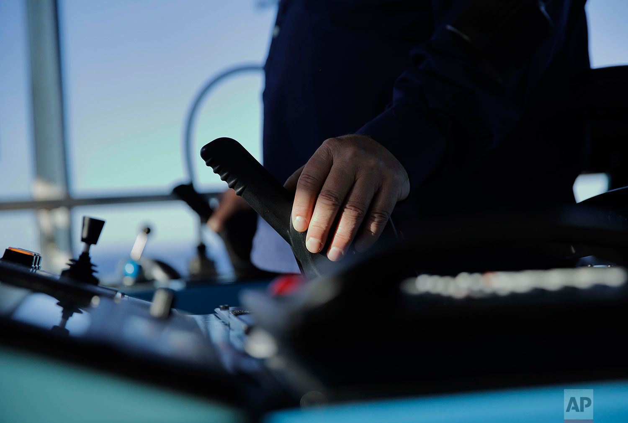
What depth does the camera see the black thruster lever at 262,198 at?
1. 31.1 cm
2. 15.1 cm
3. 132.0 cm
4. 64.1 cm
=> 4. 64.1 cm
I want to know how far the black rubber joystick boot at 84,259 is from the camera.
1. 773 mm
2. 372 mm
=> 1. 773 mm
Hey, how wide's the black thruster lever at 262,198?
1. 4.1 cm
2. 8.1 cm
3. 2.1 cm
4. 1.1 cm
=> 1. 4.1 cm
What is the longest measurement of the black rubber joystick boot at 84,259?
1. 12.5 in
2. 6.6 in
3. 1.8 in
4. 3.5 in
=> 4. 3.5 in
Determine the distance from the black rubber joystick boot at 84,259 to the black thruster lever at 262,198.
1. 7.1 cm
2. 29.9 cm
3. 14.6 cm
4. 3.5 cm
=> 2. 29.9 cm
